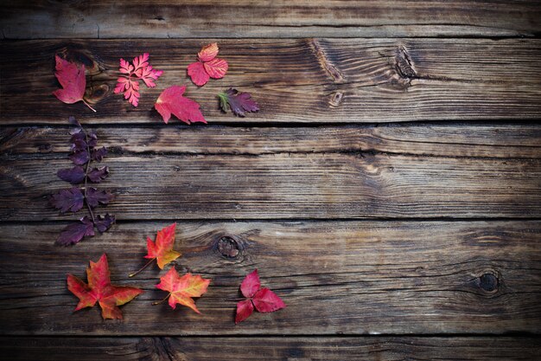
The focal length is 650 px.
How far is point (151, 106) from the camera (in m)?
0.904
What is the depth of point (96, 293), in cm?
87.5
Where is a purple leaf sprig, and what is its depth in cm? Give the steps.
Pixel: (85, 191)
Edges: (79, 123), (81, 239)
Size in the image = sqrt((81 - 79)**2 + (239 - 123)**2) = 116 px
Physical size ~ 15.9 cm
Depth = focal length * physical size / size in the image = 650 * 15.9 / 116 = 89.1 cm
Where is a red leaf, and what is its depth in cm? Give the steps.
Pixel: (101, 290)
Edges: (68, 274), (127, 302)
Size in the image = sqrt((127 - 68)**2 + (302 - 274)**2) = 65 px
Physical size ~ 8.8 cm
Depth = focal length * physical size / size in the image = 650 * 8.8 / 65 = 88.0 cm
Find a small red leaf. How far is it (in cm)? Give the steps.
Pixel: (70, 81)
Edges: (59, 56), (94, 111)
Size in the image = sqrt((94 - 59)**2 + (111 - 56)**2) = 65 px
Physical size ~ 9.0 cm
Depth = focal length * physical size / size in the image = 650 * 9.0 / 65 = 90.0 cm
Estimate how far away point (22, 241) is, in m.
0.890
